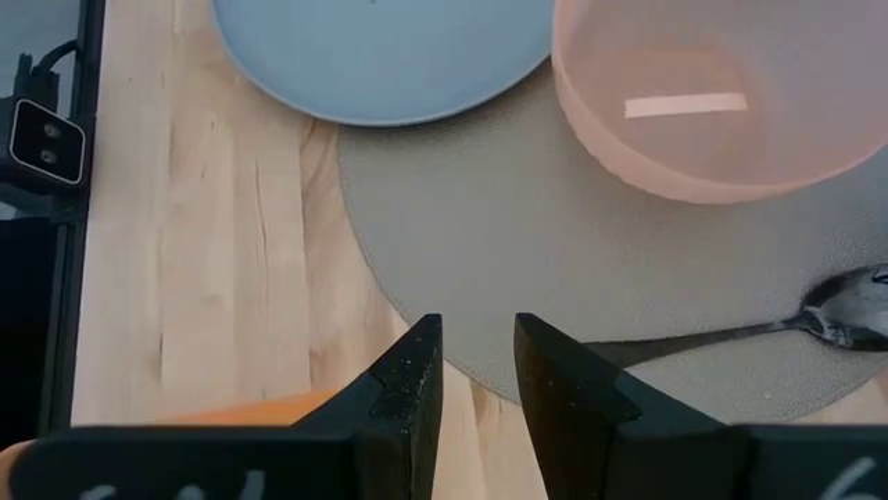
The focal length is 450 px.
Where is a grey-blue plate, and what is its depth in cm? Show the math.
Pixel: (380, 63)
Edges: (236, 63), (539, 63)
Apparent size = 539 − 236 = 303 px
Physical size ≈ 19.9 cm
Distance = focal length × physical size / apparent size = 450 × 19.9 / 303 = 29.6 cm
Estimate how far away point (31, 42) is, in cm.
33.4
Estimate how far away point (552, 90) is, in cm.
29.3
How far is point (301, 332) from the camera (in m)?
0.27
